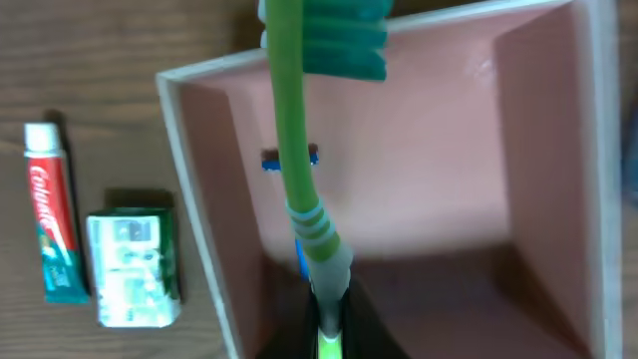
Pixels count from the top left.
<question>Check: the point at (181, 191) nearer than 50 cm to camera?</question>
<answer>Yes</answer>
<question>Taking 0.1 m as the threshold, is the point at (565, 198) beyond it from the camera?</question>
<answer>Yes</answer>
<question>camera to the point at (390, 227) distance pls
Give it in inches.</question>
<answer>The camera is 9.7 in from the point at (390, 227).</answer>
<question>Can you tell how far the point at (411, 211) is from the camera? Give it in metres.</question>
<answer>Roughly 0.244 m.</answer>
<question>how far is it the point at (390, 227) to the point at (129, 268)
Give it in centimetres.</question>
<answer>I'd say 19.2 cm.</answer>
